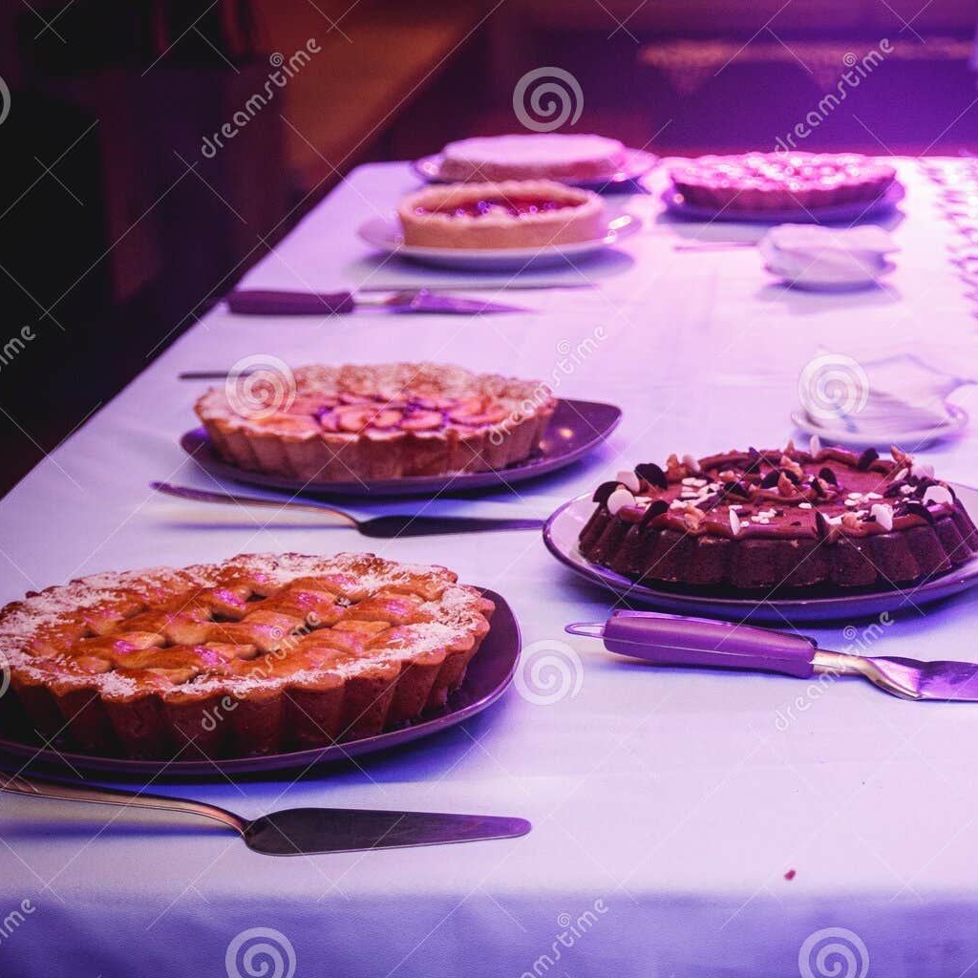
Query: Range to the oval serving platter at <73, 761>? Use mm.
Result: About 1088 millimetres.
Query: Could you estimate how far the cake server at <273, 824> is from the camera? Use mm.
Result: About 1063 millimetres.
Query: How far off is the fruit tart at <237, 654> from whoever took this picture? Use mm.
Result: About 1133 millimetres.
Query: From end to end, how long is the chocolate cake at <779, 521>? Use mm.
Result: About 207 millimetres.
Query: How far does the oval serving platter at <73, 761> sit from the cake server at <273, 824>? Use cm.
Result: About 10.3 centimetres.
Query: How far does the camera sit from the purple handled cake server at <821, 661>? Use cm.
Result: About 119.7 centimetres.
